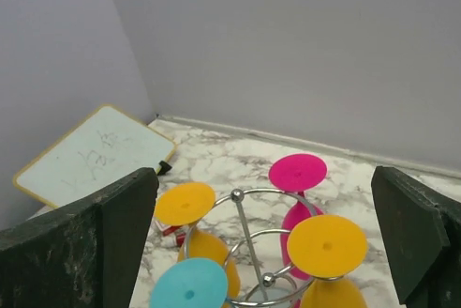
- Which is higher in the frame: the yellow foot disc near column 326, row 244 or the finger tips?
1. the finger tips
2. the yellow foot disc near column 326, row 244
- 1
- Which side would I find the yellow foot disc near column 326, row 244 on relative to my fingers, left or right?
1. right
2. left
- 1
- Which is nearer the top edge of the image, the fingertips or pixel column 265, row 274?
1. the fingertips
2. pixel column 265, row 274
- 1
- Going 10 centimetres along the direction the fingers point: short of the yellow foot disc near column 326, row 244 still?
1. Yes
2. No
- 2
